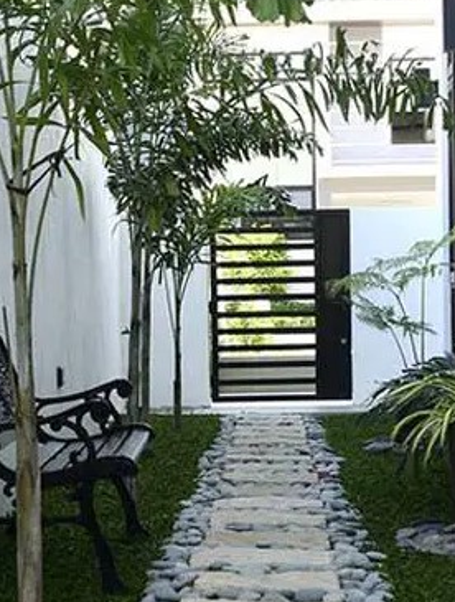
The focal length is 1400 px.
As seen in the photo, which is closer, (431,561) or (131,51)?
(131,51)

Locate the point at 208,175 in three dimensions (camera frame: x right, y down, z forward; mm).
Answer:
(-101, -671, 7501)

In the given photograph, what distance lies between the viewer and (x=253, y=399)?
1191 cm

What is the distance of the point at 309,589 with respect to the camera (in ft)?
15.2

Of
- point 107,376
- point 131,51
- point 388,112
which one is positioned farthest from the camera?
point 107,376

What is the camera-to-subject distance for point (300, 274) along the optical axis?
12145 millimetres

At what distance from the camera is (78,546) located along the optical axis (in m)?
5.37

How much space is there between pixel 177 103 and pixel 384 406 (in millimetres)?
1702

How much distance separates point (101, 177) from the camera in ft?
34.5

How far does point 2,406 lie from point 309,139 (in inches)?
114

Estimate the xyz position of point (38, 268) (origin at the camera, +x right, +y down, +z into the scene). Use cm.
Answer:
(-97, -17, 719)

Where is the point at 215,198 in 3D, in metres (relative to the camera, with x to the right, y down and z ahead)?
(-0.08, -0.65, 8.95)

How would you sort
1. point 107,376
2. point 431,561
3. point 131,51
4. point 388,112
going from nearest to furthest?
point 131,51, point 431,561, point 388,112, point 107,376

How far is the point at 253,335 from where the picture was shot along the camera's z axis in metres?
12.1

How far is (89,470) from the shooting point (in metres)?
4.56

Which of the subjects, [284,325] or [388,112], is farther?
[284,325]

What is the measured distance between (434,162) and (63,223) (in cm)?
974

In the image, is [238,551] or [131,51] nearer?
[131,51]

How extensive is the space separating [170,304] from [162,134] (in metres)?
4.47

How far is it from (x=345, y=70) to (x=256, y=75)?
819mm

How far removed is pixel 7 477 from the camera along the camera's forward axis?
15.0 ft

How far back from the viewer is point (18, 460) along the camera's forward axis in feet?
13.1

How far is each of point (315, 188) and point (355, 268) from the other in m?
4.59
